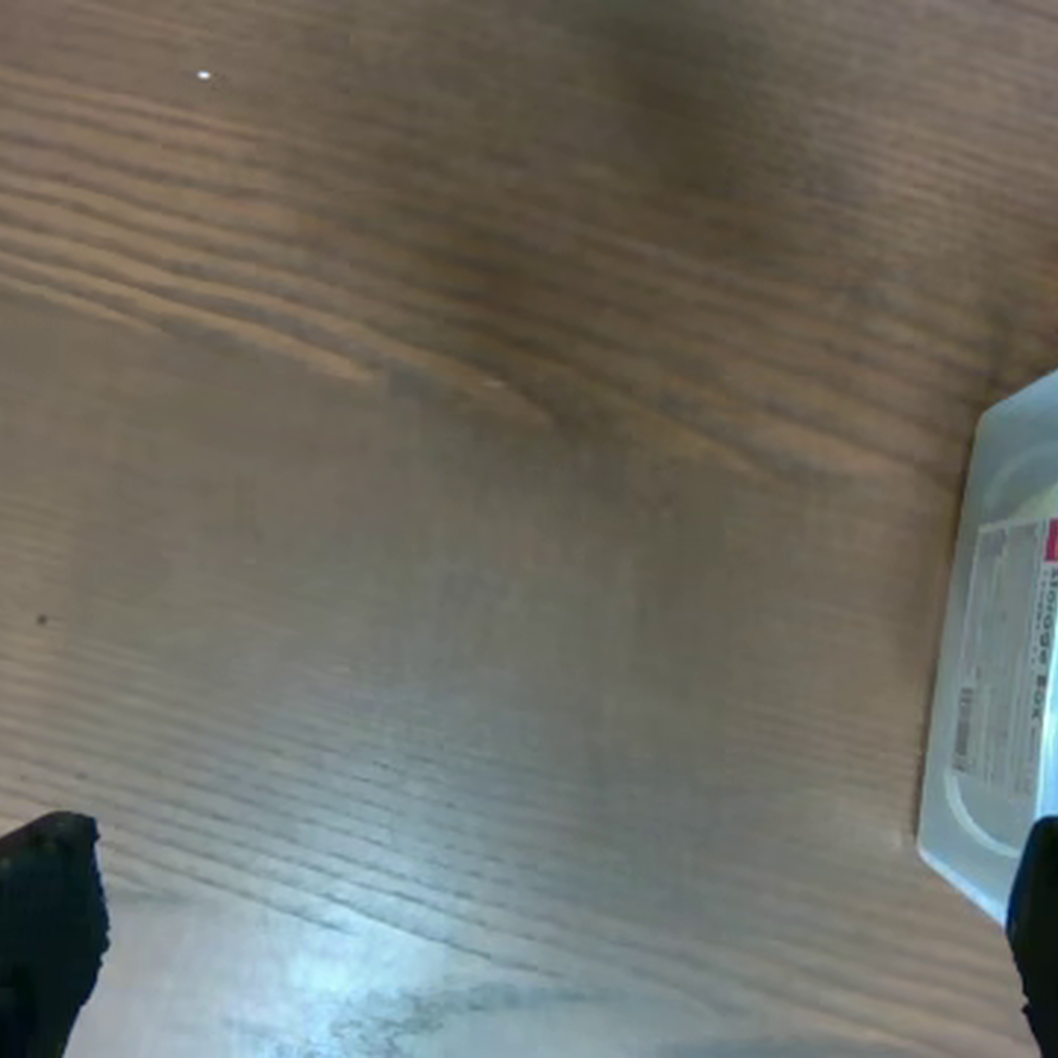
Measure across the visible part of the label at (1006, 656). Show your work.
Physical size ≈ 7.7 cm
Edge pixels: (990, 785), (1024, 520)
Size in the image = √((1024 − 990)² + (785 − 520)²) = 267 px
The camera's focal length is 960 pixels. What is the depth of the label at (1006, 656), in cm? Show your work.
Distance = focal length × physical size ÷ size in the image = 960 × 7.7 ÷ 267 = 27.7 cm
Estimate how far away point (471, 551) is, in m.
0.324
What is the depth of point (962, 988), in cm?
32.2
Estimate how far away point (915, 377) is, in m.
0.337
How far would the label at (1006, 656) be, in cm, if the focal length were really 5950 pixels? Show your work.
Distance = focal length × physical size ÷ size in the image = 5950 × 7.7 ÷ 267 = 171.6 cm
